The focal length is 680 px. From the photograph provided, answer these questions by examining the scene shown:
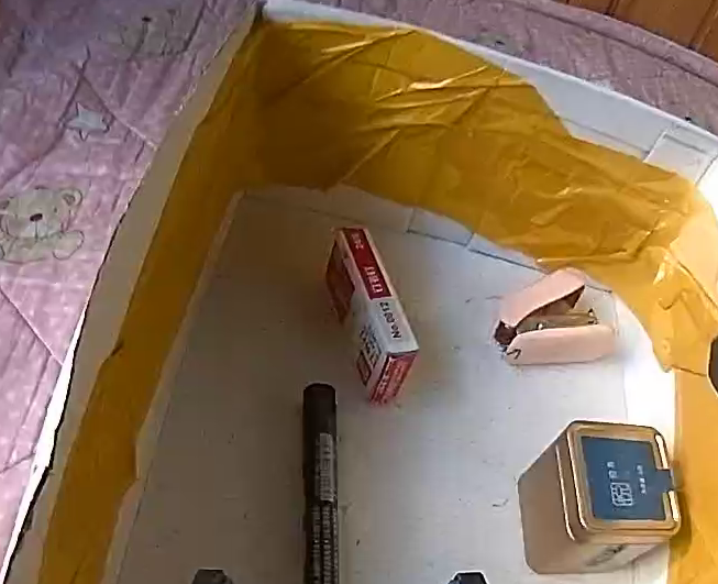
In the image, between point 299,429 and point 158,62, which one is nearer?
point 299,429

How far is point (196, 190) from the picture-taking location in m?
0.26

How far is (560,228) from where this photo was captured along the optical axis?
1.124 feet

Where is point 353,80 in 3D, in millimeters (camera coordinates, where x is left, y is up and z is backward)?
(2, 96, -295)

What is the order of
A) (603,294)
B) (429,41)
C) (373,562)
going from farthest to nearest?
(603,294) → (429,41) → (373,562)

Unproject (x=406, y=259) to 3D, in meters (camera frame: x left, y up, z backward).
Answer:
(-0.025, 0.017, -0.353)

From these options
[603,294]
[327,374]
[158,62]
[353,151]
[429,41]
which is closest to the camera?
[429,41]

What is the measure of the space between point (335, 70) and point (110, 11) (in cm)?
26.3

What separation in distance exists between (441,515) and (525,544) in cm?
3.9

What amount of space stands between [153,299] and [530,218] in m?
0.20

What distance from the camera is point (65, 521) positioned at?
16.3 cm

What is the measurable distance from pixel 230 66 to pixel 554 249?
19.5cm

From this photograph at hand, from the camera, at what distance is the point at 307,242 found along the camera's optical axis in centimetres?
34.2

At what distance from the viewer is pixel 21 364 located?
274mm

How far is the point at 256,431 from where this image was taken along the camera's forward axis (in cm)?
27.5

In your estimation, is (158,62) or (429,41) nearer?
(429,41)

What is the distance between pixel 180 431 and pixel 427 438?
10.6cm

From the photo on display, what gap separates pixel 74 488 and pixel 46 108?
0.28m

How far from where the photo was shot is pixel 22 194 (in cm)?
33.5

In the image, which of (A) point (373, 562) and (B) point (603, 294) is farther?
(B) point (603, 294)

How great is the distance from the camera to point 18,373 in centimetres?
27.1

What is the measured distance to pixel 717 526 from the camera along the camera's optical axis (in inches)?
8.74

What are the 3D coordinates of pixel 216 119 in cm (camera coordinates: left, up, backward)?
(5.5, 6.9, -25.7)
